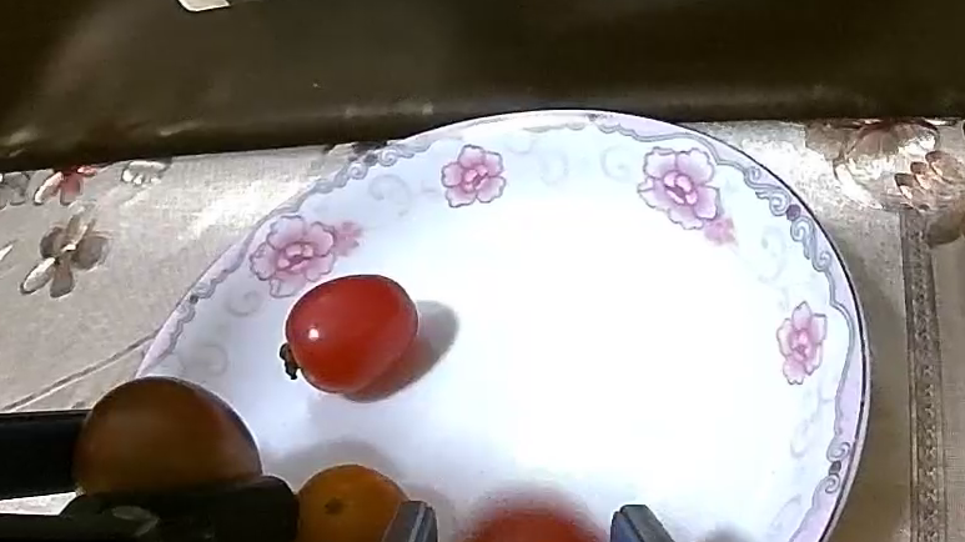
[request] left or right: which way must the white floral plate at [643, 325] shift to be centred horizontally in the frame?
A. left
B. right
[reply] A
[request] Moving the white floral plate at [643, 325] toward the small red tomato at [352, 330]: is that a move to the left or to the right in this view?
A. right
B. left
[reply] B
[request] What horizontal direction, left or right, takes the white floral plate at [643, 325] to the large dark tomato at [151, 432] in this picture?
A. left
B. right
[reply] A
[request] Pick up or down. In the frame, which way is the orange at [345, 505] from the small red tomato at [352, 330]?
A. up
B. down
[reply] B
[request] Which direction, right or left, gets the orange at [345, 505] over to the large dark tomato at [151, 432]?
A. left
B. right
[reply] A
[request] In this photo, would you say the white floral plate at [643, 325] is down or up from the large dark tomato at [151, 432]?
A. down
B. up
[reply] B
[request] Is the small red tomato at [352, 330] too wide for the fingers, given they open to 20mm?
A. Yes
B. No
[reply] A
